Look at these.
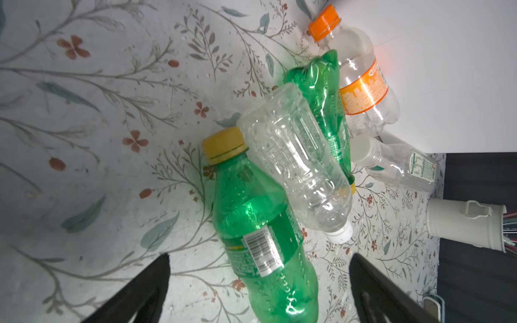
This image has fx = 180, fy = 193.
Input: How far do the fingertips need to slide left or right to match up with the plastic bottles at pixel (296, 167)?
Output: right: 3.2cm
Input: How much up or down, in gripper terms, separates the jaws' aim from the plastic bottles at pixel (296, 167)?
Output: up: 1.9cm
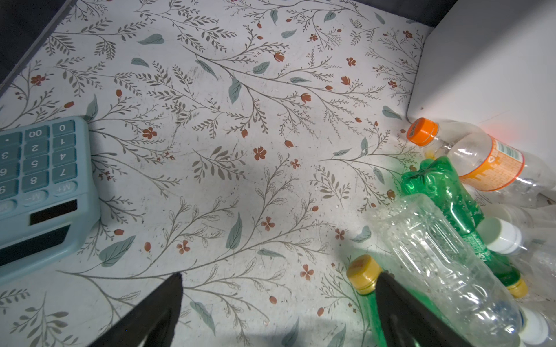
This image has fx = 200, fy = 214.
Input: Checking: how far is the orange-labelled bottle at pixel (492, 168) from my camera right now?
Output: 22.0cm
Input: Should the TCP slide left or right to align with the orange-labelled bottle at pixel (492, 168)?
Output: right
